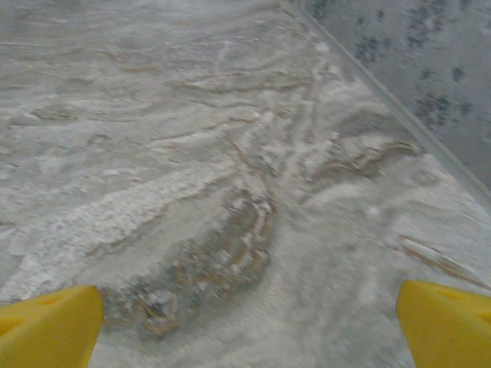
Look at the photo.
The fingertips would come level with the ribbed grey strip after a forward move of 4.6 inches.
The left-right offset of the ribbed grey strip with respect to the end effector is 6.1 inches right.
